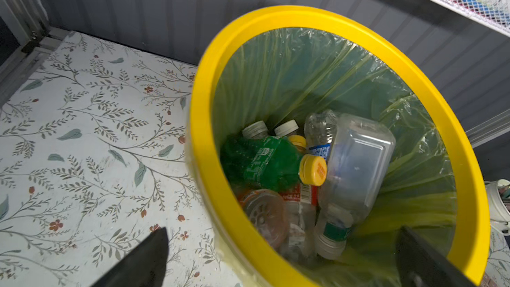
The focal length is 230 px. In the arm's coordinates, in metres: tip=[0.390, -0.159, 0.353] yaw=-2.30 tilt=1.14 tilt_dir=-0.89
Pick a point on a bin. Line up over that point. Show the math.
Bin: pixel (279, 282)
Going straight down, the gripper lands at: (255, 256)
Gap right in the image: about 0.015 m
Gap up in the image: about -0.011 m
Image right, in the arm's axes = (cos(yaw), sin(yaw)) = (cos(-2.30), sin(-2.30)) = (-0.666, -0.746)
Image up, in the arm's axes = (-sin(yaw), cos(yaw)) = (0.746, -0.666)
Move = gap right * image right + gap up * image up = 0.015 * (-0.666, -0.746) + (-0.011) * (0.746, -0.666) = (-0.018, -0.004) m
New position = tip + move = (0.390, -0.159) + (-0.018, -0.004) = (0.372, -0.163) m
Length of the move = sqrt((-0.018)^2 + (-0.004)^2) = 0.018 m
Lined up to begin with (within 0.02 m)? 0.018 < 0.02, so yes
